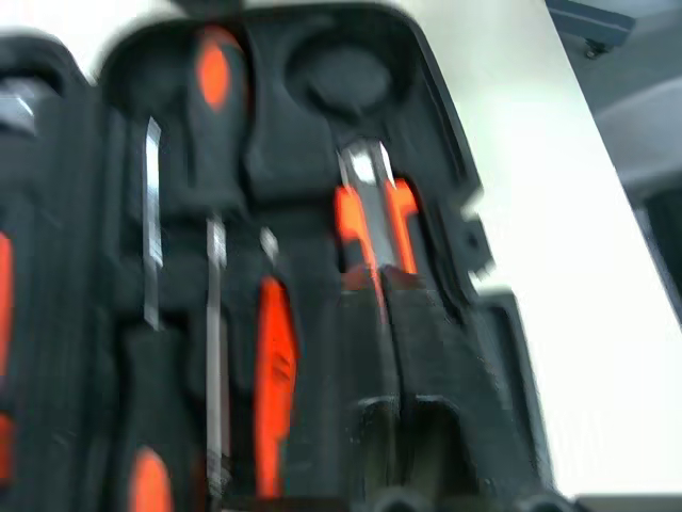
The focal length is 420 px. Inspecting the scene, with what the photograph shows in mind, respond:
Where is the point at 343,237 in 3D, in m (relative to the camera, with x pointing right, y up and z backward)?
(0.001, 0.007, -0.155)

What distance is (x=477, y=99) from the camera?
7.78 inches

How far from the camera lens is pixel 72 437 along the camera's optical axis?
0.126 m

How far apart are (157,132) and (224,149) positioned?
35 millimetres

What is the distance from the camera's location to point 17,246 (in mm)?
148

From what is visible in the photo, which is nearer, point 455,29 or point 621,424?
point 621,424

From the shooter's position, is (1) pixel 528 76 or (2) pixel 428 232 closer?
(2) pixel 428 232

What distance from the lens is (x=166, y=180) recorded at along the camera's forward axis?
0.555 feet

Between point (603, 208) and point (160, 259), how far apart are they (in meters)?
0.182

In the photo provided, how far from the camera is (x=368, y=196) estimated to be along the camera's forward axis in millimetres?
160

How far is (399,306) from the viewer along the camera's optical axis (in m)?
0.073

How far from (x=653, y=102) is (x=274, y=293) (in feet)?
1.234

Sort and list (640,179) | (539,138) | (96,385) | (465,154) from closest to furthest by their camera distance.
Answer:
(96,385), (465,154), (539,138), (640,179)

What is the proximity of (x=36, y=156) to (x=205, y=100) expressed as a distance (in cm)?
6.9

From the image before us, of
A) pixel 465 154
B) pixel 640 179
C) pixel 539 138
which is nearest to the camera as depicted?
pixel 465 154

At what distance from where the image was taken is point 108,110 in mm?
168

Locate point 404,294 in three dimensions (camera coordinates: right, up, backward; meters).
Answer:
(0.011, -0.007, -0.076)

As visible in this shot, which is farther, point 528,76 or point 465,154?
point 528,76

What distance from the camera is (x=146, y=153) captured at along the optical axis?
0.171m

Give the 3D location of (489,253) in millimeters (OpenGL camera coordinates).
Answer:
(51, 1, -145)

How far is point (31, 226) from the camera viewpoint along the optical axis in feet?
0.494

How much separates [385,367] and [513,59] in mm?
199

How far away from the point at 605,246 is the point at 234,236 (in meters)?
0.152
